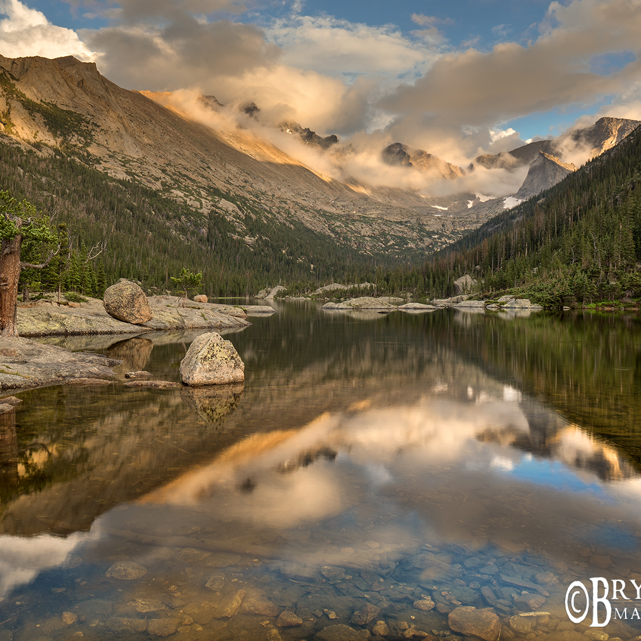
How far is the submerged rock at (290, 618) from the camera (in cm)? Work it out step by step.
Edges: (275, 623), (302, 620)
Actual size ≈ 36.3 cm
Size in pixels = √((302 − 275)² + (623 − 620)²) = 27 px
Focal length ≈ 430 px
Distance from the camera = focal length × actual size / size in pixels = 430 × 36.3 / 27 = 578.1 cm
